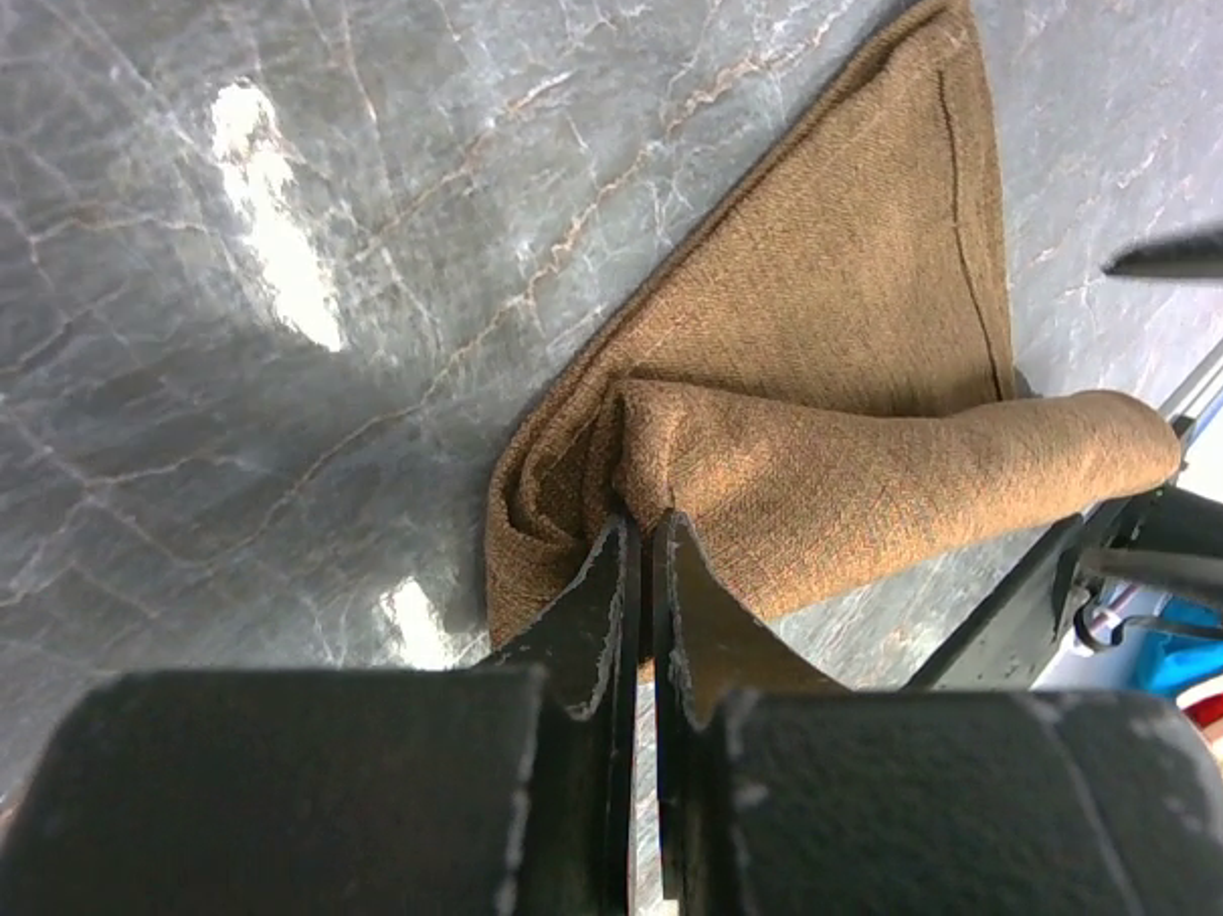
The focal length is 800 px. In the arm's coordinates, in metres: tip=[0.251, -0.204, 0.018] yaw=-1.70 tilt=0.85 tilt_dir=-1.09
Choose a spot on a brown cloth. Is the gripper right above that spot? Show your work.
Brown cloth: pixel (801, 385)
Going straight down, the gripper lands at: (601, 505)
Gap right in the picture ≈ 0.060 m
Gap up in the picture ≈ 0.010 m
Picture right, in the arm's axes = (cos(yaw), sin(yaw)) = (cos(-1.70), sin(-1.70)) = (-0.129, -0.992)
Picture up, in the arm's axes = (-sin(yaw), cos(yaw)) = (0.992, -0.129)
Move = gap right × picture right + gap up × picture up = 0.060 × (-0.129, -0.992) + 0.010 × (0.992, -0.129) = (0.002, -0.061) m
Target = tip + move = (0.251, -0.204) + (0.002, -0.061) = (0.253, -0.265) m
Length of the move = √(0.002² + (-0.061)²) = 0.061 m
Lined up (within 0.02 m)? 0.061 ≥ 0.02, so no
